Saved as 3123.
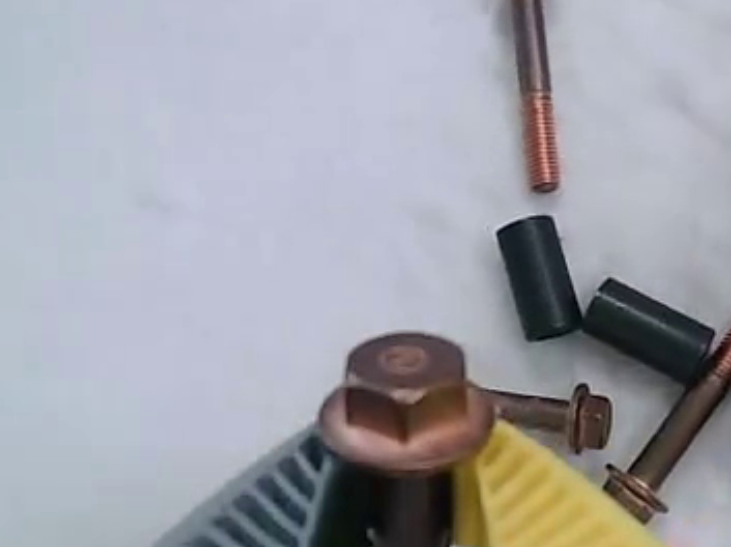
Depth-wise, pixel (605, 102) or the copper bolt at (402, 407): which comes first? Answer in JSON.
{"estimate": "copper bolt at (402, 407)"}
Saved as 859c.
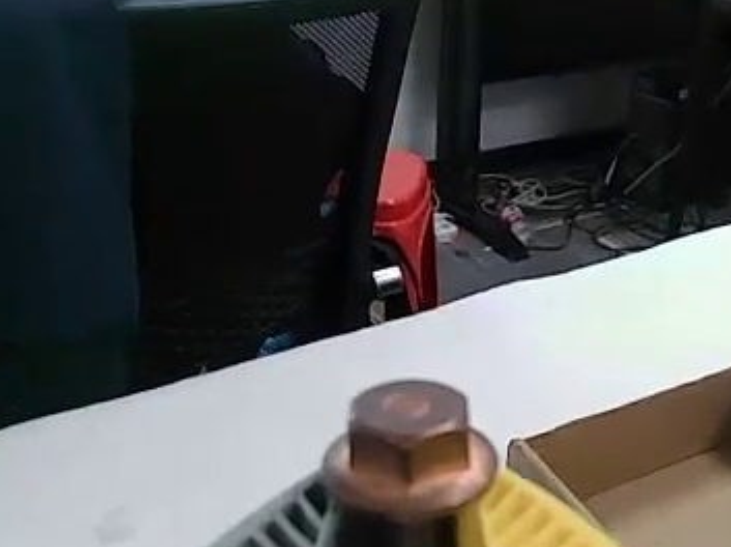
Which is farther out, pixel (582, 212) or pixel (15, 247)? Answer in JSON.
{"estimate": "pixel (582, 212)"}
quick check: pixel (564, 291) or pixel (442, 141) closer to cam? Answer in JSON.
{"estimate": "pixel (564, 291)"}
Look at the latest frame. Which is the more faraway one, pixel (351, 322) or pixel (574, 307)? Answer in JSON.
{"estimate": "pixel (351, 322)"}
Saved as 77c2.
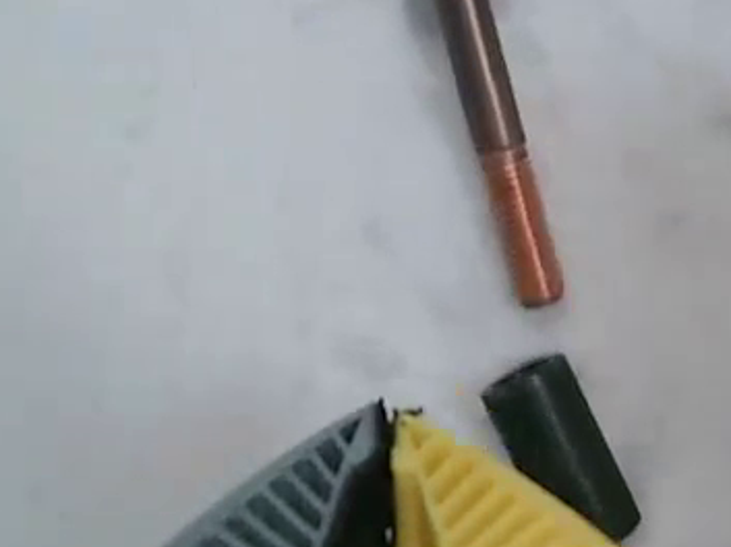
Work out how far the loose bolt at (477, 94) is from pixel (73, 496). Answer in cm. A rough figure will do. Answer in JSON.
{"estimate_cm": 14}
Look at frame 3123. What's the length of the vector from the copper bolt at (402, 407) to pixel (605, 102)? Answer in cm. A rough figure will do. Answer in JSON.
{"estimate_cm": 20}
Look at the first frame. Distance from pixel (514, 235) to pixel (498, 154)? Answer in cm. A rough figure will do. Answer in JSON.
{"estimate_cm": 4}
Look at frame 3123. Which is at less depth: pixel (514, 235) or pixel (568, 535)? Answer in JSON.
{"estimate": "pixel (568, 535)"}
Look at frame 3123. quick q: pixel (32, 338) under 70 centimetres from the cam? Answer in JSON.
{"estimate": true}
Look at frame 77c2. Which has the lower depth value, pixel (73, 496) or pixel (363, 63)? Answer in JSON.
{"estimate": "pixel (363, 63)"}
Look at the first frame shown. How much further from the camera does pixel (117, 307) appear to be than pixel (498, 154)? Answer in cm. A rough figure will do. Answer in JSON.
{"estimate_cm": 6}
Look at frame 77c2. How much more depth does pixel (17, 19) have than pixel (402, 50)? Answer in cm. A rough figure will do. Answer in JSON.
{"estimate_cm": 3}
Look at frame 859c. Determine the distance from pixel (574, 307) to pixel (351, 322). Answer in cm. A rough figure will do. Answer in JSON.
{"estimate_cm": 38}
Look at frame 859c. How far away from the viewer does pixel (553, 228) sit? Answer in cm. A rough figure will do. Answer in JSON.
{"estimate_cm": 256}
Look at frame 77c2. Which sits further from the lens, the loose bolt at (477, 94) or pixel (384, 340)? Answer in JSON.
{"estimate": "pixel (384, 340)"}
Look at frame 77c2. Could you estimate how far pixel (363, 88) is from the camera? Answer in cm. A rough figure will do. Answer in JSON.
{"estimate_cm": 20}
